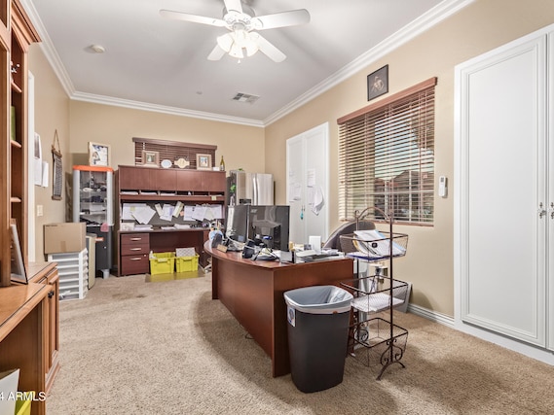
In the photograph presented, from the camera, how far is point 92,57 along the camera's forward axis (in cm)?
384

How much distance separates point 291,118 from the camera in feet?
18.1

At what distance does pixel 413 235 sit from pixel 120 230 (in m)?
4.47

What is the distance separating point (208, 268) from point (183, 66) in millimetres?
3195

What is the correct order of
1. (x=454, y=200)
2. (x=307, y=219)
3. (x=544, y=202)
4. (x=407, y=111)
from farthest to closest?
(x=307, y=219)
(x=407, y=111)
(x=454, y=200)
(x=544, y=202)

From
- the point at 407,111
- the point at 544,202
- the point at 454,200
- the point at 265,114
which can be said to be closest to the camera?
the point at 544,202

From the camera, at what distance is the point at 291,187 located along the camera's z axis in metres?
5.42

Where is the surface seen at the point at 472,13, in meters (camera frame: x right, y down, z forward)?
(1.71, -1.70, 2.52)

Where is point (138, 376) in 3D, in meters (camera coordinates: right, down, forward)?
(-0.92, 1.13, 2.02)

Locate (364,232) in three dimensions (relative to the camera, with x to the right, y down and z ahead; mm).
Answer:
(641, 184, 2131)

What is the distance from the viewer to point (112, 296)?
3.83 m

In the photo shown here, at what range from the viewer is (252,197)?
593cm

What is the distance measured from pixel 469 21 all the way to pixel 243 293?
312 centimetres

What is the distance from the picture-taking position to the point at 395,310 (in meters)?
3.20

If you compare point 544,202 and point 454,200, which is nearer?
point 544,202

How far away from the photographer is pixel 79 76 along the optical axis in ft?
14.4

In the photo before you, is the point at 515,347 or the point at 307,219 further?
the point at 307,219

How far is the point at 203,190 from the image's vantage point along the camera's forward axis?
5.68 meters

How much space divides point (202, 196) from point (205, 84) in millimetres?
2071

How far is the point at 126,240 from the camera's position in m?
5.00

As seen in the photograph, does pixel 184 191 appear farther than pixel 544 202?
Yes

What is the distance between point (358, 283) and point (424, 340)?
0.77 m

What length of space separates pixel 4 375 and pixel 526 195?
323cm
